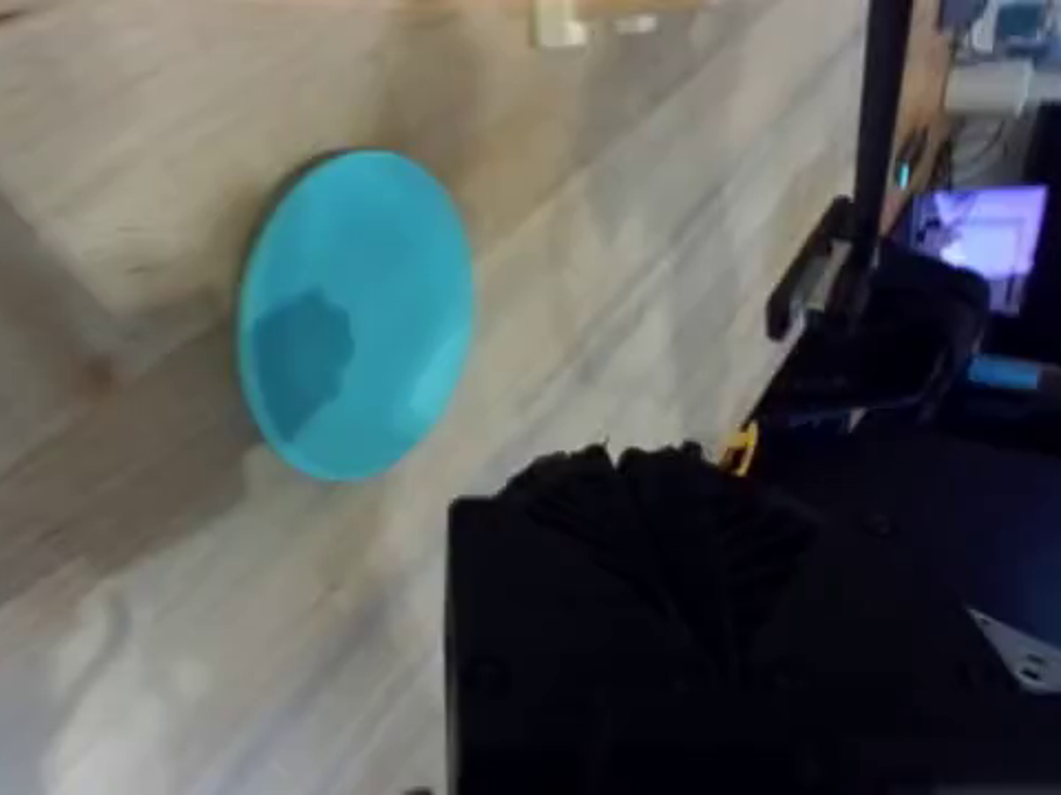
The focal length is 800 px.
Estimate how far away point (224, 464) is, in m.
0.255
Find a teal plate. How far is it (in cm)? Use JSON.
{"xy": [359, 283], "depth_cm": 27.8}
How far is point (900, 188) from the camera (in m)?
1.770
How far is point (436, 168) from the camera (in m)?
0.304
